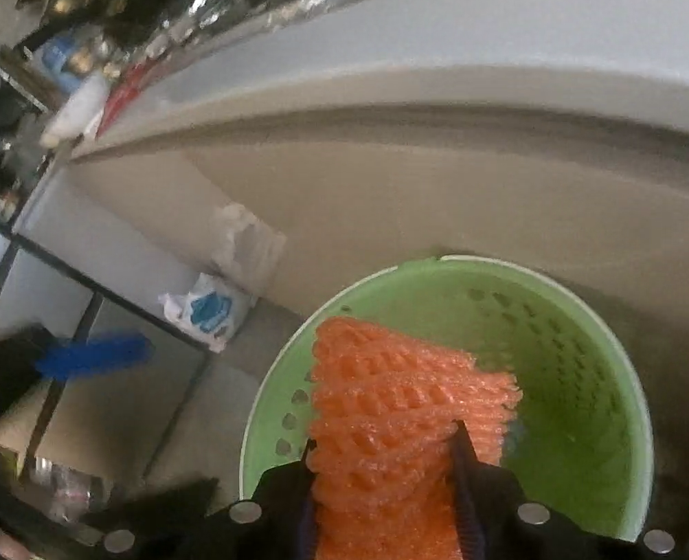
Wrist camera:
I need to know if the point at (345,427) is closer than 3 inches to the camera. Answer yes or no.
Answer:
no
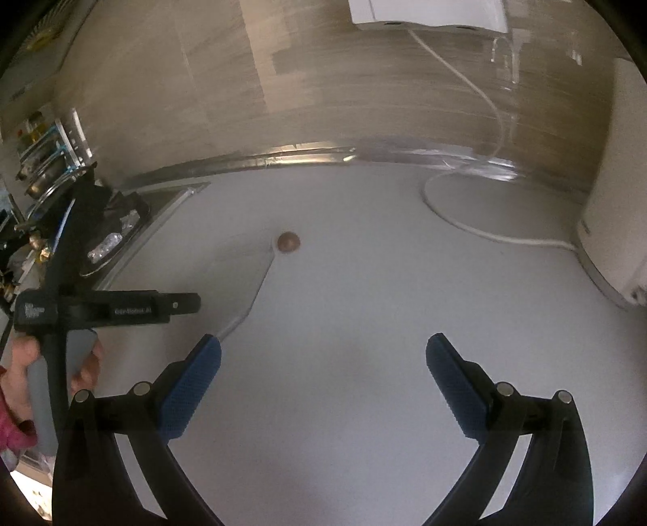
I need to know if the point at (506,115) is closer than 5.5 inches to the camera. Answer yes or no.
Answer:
no
